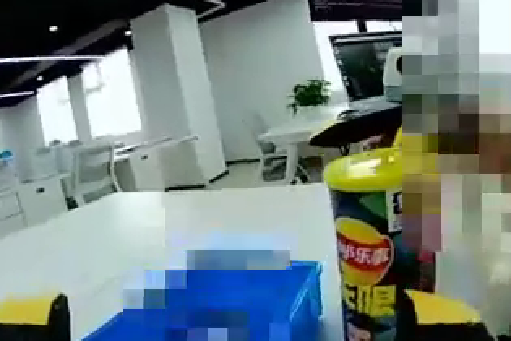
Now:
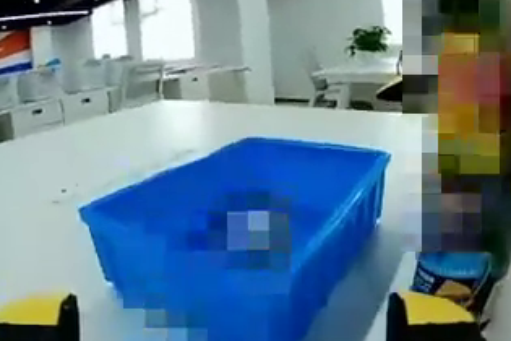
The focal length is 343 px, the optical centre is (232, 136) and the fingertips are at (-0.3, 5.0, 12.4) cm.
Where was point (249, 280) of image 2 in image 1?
out of view
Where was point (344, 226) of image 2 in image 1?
[290, 334]
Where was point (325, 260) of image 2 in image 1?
out of view
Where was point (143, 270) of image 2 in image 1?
out of view
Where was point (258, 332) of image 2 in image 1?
out of view
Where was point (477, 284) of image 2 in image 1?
out of view
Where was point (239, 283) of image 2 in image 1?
out of view
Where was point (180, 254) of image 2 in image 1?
out of view
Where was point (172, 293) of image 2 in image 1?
out of view
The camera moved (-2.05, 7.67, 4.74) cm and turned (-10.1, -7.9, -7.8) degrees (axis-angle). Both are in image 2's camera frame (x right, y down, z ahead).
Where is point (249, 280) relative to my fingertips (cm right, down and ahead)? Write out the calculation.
Match in image 1: out of view, so can't triangulate
Depth by eye ~ 14.7 cm
Right of the camera ~ 0.8 cm
Down from the camera ~ 6.6 cm
From the fingertips = (right, down, depth) - fingertips = (0.8, 6.6, 14.7) - (-0.3, 5.0, 12.4) = (1.1, 1.6, 2.3) cm
Is that point where the fingertips would close? no
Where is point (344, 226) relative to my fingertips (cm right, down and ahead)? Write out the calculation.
Match in image 1: (290, 334)
Lens distortion: too large to triangulate
Depth by eye ~ 21.6 cm
Right of the camera ~ 7.6 cm
Down from the camera ~ 6.0 cm
From the fingertips = (right, down, depth) - fingertips = (7.6, 6.0, 21.6) - (-0.3, 5.0, 12.4) = (7.9, 1.0, 9.2) cm
Is that point where the fingertips would close? no
